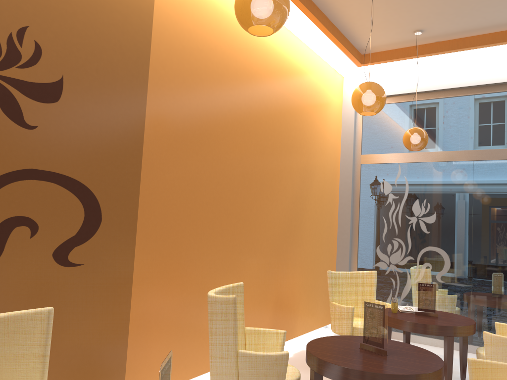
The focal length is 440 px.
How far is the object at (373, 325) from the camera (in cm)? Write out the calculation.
Edges: (378, 304), (374, 352)
True size ≈ 32.4 cm
Apparent size = √((378 - 374)² + (352 - 304)²) = 48 px
Distance = focal length × true size / apparent size = 440 × 32.4 / 48 = 297.0 cm
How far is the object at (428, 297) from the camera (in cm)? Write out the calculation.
Edges: (428, 283), (427, 315)
True size ≈ 31.8 cm
Apparent size = √((428 - 427)² + (315 - 283)²) = 32 px
Distance = focal length × true size / apparent size = 440 × 31.8 / 32 = 437.2 cm
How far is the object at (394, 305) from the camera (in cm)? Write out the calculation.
Edges: (394, 297), (394, 313)
True size ≈ 15.9 cm
Apparent size = 313 - 297 = 16 px
Distance = focal length × true size / apparent size = 440 × 15.9 / 16 = 437.2 cm
